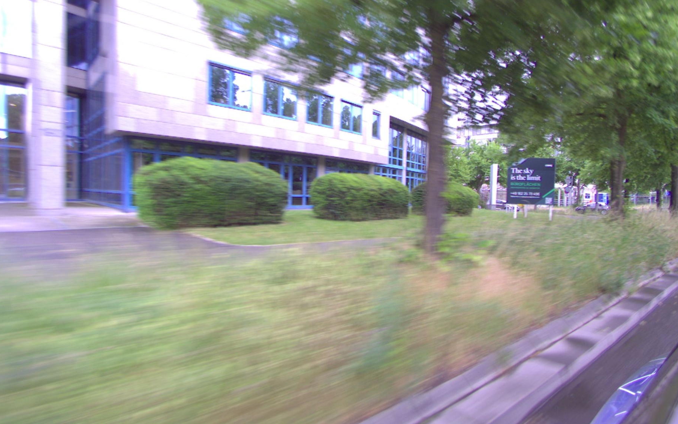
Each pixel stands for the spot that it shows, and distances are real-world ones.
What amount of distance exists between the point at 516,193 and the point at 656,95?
48.4ft

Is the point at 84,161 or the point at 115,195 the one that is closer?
the point at 115,195

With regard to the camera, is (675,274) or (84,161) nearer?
(675,274)

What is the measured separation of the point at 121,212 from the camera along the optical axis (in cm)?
1508

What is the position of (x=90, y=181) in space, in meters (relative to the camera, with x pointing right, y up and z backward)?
(-15.94, 1.88, -23.59)

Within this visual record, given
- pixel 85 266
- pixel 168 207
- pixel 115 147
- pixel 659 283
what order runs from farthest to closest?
pixel 115 147 → pixel 168 207 → pixel 659 283 → pixel 85 266

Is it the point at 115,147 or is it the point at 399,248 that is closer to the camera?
the point at 399,248

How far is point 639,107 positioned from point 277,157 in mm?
16808

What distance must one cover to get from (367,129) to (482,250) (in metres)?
20.8

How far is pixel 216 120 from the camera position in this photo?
55.8 feet

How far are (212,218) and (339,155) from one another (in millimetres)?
12749

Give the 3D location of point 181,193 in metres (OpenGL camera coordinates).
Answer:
(-4.55, 0.50, -10.66)

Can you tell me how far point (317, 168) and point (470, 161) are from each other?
40.6 m

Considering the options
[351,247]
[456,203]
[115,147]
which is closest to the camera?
[351,247]

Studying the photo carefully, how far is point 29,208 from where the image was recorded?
15.8 m

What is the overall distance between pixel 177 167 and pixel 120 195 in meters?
6.91

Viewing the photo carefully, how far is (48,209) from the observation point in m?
13.0

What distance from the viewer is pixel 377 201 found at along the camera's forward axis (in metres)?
16.9

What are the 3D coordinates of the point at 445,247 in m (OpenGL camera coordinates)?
(1.38, -0.44, -4.86)

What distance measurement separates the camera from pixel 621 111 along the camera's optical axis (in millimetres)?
9819

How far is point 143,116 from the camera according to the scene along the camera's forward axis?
15.0 m

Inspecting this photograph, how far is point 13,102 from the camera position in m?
25.1

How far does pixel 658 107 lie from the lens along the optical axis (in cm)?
874
